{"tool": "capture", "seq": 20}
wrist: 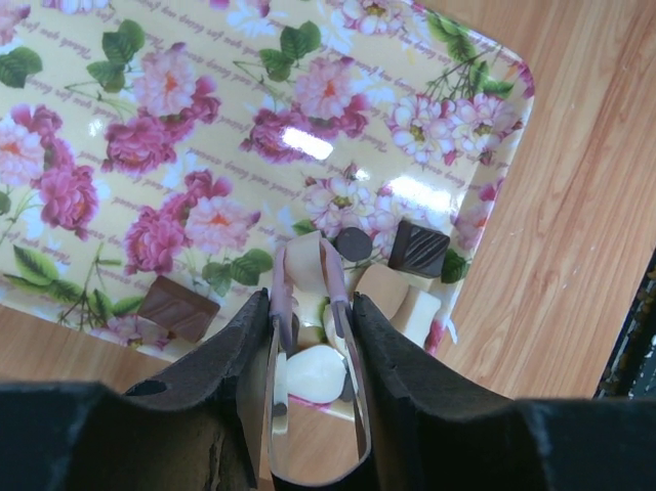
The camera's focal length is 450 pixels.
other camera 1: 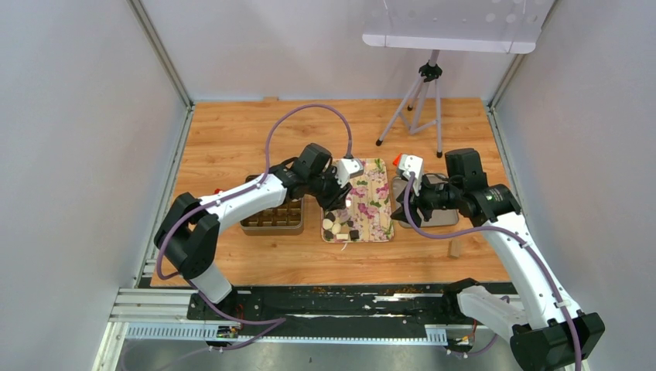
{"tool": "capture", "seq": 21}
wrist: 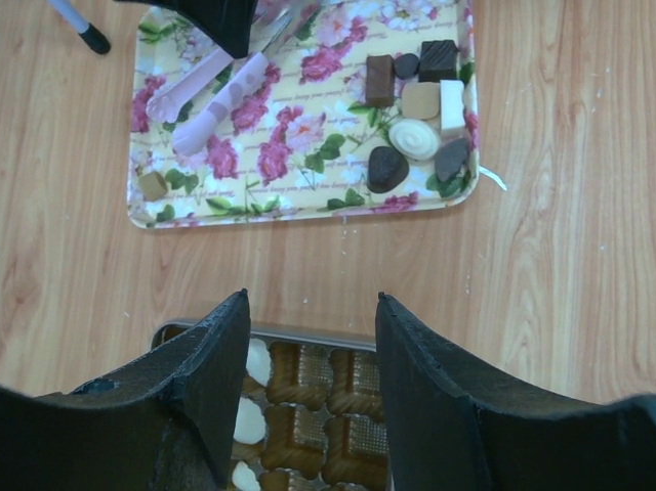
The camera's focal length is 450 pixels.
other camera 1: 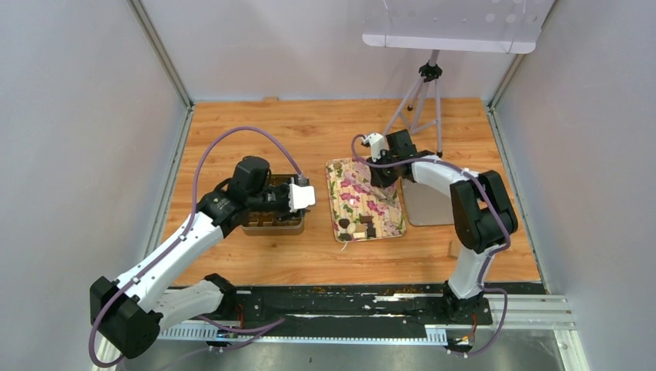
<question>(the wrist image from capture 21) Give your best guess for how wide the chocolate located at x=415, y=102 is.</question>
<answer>The chocolate located at x=415, y=102: about 0.026 m.</answer>
